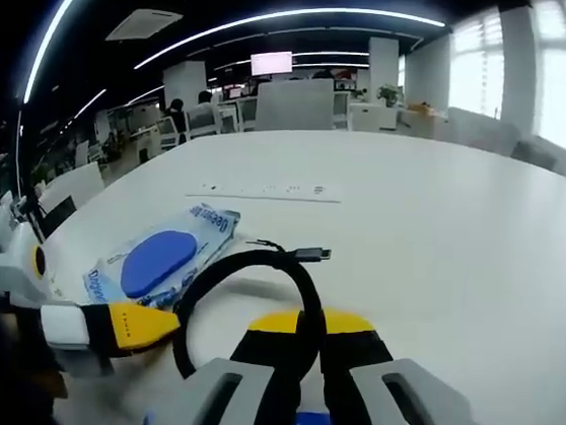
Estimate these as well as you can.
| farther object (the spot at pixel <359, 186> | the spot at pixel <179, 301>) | spot at pixel <359, 186> |
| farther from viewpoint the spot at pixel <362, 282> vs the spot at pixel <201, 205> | spot at pixel <201, 205> |
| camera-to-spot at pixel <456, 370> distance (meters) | 0.09 |
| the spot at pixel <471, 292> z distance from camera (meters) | 0.14 |
